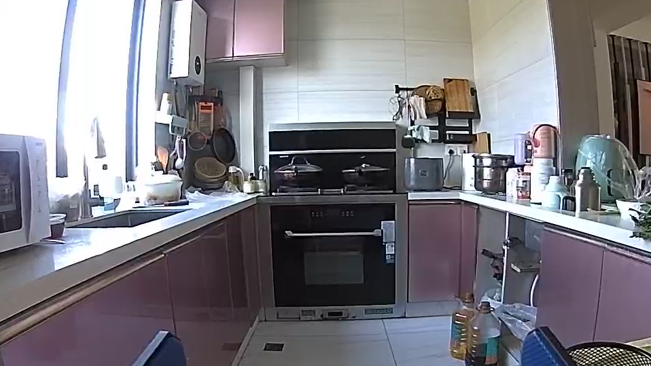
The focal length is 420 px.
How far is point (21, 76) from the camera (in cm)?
113.9
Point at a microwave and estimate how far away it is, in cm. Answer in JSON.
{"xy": [11, 163], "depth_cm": 64.7}
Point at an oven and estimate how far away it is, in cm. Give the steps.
Pixel: (336, 261)
Edge pixels: (263, 257), (406, 255)
Apparent size = √((406 - 263)² + (257 - 255)²) = 143 px
Actual size ≈ 86.7 cm
Depth = focal length · actual size / apparent size = 420 · 86.7 / 143 = 254.6 cm
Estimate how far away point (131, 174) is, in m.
2.191
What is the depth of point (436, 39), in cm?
292.6
